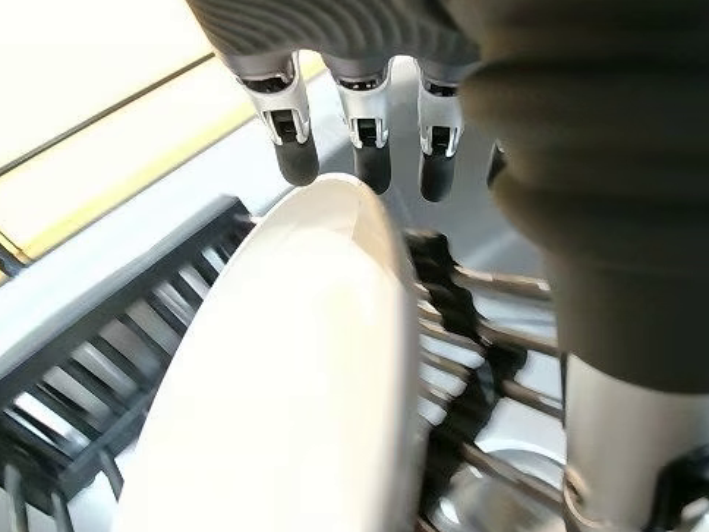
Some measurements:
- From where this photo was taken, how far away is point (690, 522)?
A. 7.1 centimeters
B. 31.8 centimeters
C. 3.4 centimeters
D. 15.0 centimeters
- A
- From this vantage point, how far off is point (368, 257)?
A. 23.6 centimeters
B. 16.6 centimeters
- B
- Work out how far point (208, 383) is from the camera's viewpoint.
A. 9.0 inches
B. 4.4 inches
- A
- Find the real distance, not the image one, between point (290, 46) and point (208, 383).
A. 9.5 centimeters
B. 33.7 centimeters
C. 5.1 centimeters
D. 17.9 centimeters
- D
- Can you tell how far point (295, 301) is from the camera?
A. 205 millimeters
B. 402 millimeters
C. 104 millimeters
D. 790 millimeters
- A
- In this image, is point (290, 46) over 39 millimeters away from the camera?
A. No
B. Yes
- B
